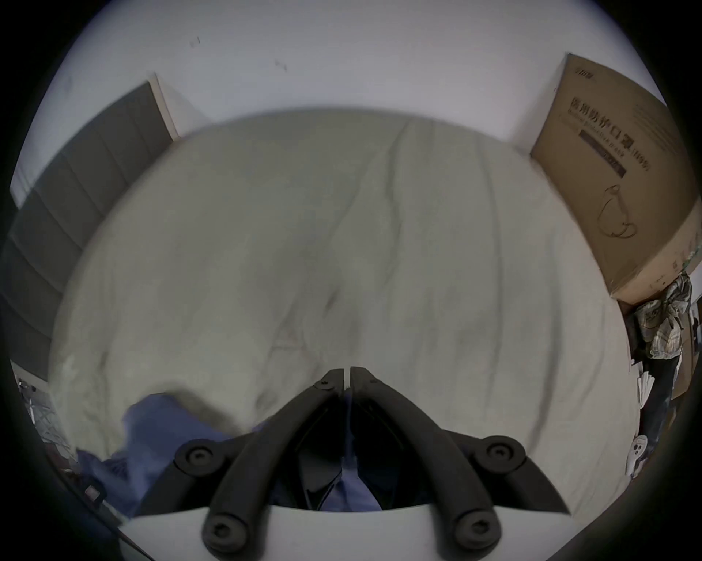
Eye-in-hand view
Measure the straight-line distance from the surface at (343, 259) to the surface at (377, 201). 11.3 cm
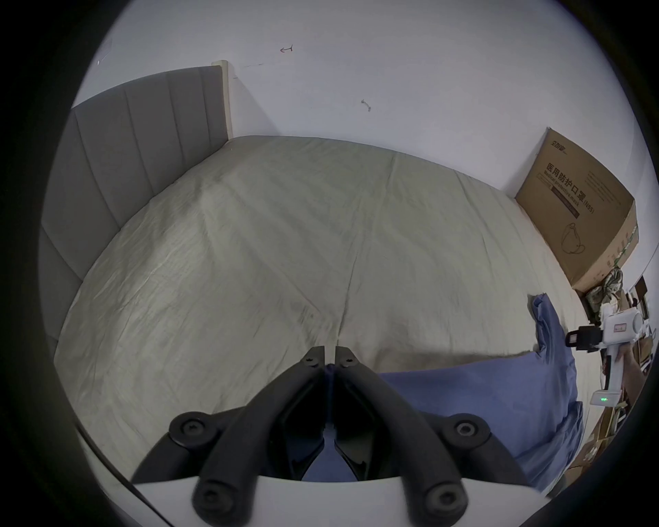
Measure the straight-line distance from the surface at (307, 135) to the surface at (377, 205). 57.0 cm
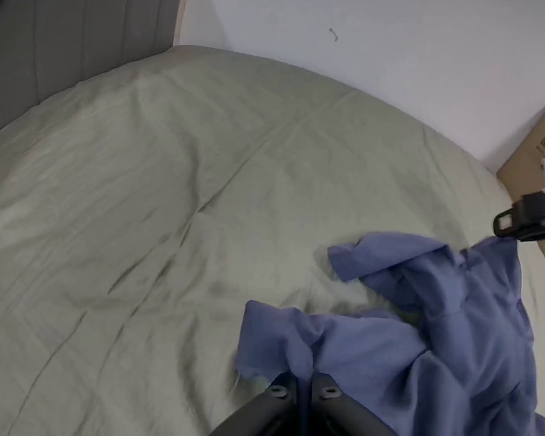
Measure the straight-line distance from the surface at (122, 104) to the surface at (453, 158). 86.4 cm
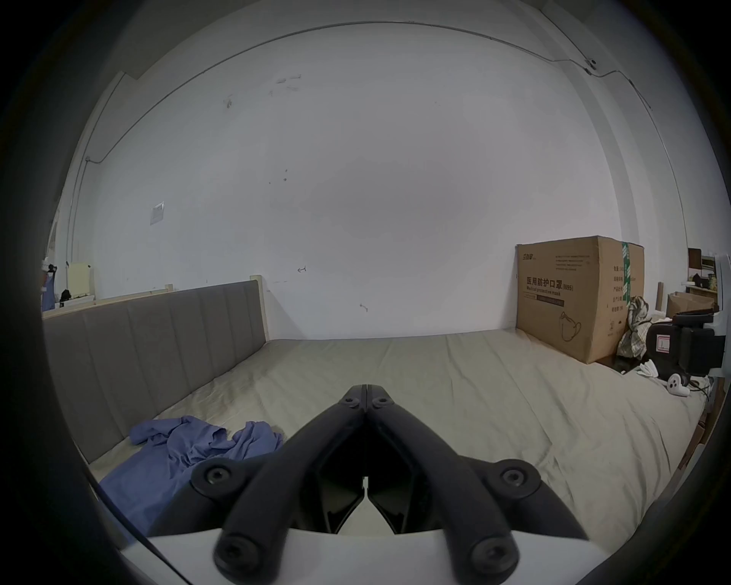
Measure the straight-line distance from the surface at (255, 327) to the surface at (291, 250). 46.9 cm
